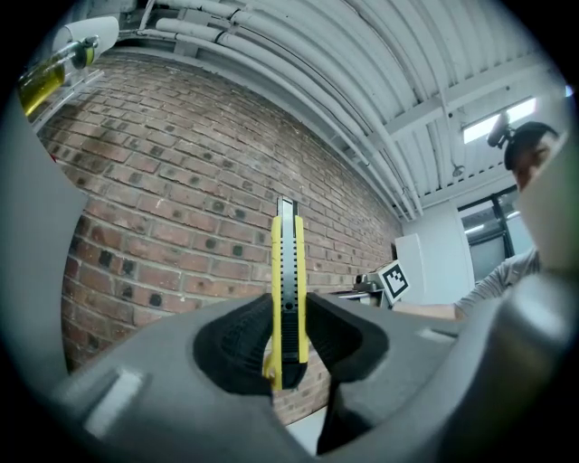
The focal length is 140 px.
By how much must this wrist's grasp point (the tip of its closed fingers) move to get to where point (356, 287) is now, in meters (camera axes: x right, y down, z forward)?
(0.141, 0.073, 0.164)

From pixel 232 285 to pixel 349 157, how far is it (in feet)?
5.226

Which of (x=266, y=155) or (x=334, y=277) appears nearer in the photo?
(x=266, y=155)

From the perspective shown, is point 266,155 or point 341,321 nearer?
point 341,321

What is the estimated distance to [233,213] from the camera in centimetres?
42.7

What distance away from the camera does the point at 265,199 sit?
0.517 metres

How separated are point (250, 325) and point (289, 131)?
97.7cm

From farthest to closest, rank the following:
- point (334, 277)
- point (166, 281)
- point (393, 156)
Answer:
1. point (393, 156)
2. point (334, 277)
3. point (166, 281)

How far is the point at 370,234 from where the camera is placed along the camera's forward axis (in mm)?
1067

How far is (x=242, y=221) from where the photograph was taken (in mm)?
438

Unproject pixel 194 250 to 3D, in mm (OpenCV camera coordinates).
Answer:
(-263, 56, 332)

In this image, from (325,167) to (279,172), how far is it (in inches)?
17.46

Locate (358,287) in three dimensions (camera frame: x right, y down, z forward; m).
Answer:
(0.150, 0.123, 0.267)

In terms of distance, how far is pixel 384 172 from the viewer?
1216 mm

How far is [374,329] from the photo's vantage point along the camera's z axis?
0.154ft

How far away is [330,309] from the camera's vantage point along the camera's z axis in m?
0.075

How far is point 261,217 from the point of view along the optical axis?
1.596ft

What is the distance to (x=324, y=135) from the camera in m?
1.077

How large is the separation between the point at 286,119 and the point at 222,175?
27.71 inches

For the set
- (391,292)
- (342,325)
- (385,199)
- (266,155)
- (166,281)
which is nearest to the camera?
(342,325)

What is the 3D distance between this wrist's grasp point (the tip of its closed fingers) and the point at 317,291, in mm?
510

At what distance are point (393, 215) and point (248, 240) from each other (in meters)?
2.496

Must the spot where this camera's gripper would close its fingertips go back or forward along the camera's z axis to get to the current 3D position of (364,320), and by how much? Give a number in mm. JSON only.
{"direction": "back", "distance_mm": 54}

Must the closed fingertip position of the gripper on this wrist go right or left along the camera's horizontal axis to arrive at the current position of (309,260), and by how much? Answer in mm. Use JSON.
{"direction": "right", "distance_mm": 77}

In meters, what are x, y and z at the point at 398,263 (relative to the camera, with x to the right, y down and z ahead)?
(0.211, 0.064, 0.221)

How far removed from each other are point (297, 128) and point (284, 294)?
3.473ft

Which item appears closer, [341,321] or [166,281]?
[341,321]
